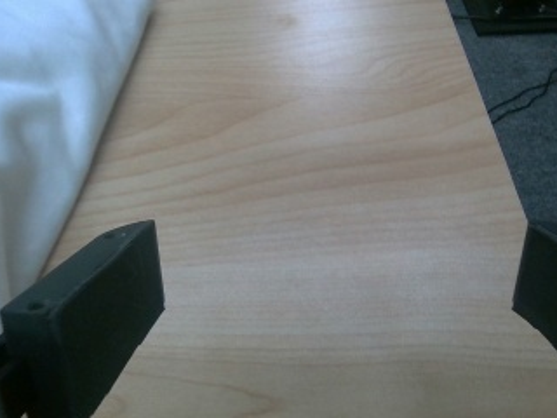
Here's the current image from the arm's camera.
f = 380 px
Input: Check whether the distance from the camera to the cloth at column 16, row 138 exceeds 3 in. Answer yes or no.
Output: yes
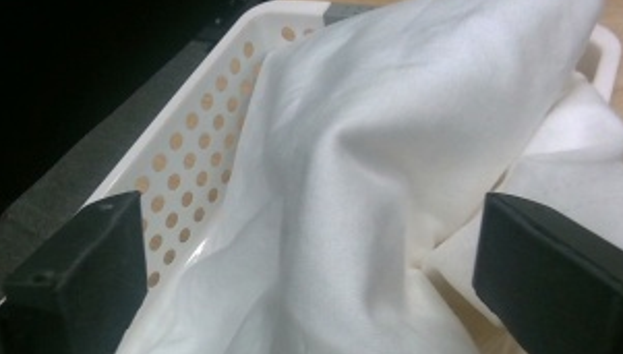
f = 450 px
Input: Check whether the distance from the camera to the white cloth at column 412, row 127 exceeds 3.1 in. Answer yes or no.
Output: yes
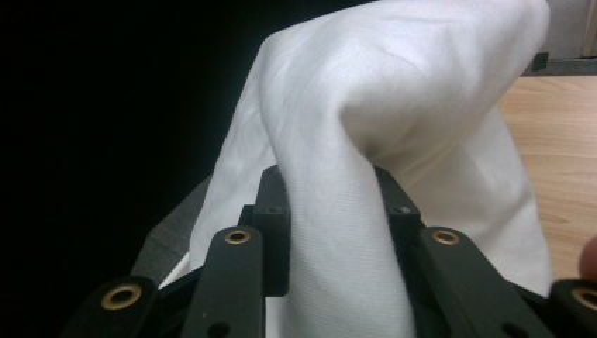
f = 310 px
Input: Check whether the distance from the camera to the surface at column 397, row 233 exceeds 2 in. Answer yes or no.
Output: yes
